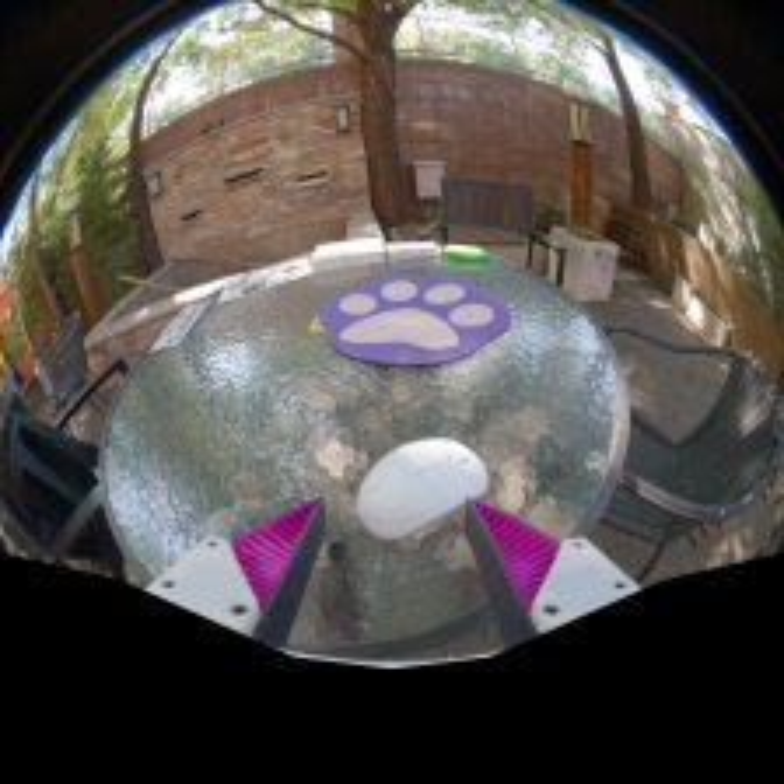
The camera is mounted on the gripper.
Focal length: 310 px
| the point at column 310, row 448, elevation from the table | 0 cm |
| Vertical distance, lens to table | 21 cm |
